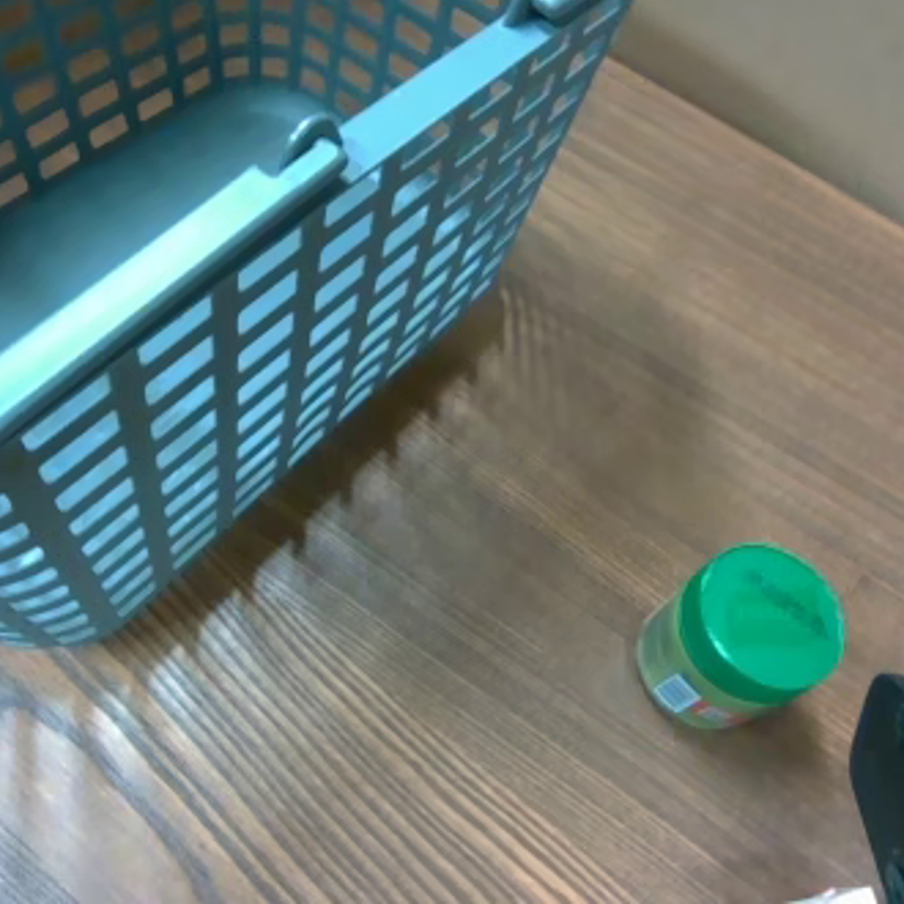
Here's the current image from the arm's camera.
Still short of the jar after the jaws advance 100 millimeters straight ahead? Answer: yes
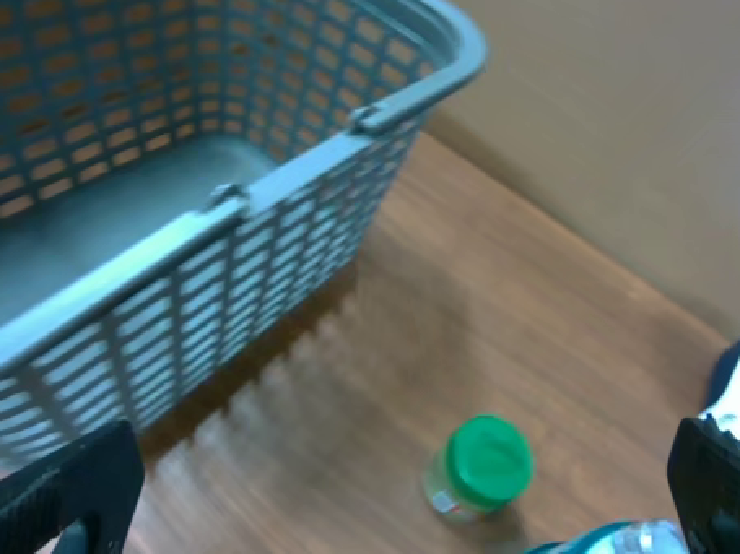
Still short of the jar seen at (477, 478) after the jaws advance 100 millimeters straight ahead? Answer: yes
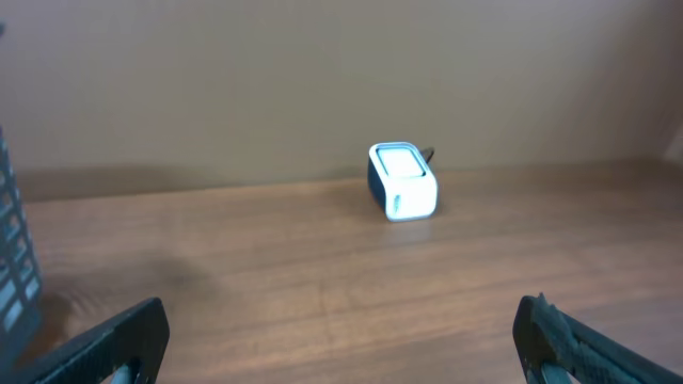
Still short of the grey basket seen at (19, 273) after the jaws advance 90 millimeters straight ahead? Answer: yes
